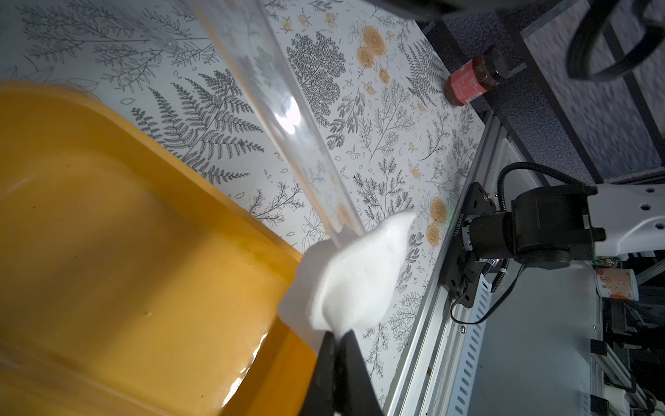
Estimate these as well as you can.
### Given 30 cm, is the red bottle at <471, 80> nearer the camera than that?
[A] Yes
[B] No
[B]

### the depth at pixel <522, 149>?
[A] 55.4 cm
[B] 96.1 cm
[A]

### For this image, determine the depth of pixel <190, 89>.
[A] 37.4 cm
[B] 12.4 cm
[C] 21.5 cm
[C]

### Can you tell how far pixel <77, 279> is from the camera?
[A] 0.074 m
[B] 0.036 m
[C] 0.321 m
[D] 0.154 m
[D]

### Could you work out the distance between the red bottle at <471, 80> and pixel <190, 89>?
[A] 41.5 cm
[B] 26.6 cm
[A]

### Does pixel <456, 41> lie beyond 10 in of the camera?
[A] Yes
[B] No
[A]

